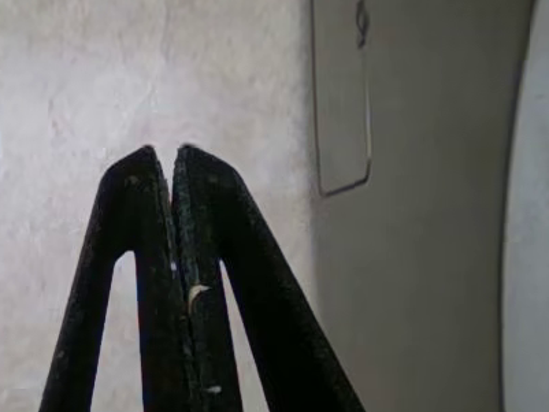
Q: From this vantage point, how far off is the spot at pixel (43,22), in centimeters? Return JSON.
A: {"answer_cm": 58.4}
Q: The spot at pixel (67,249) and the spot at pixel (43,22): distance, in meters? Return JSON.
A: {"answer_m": 0.154}
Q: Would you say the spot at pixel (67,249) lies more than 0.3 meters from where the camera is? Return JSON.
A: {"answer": true}
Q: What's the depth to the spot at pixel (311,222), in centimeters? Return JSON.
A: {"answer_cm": 60.5}
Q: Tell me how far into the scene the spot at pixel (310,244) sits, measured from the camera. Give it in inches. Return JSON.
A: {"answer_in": 23.7}
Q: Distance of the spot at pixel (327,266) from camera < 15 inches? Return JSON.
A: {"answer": false}
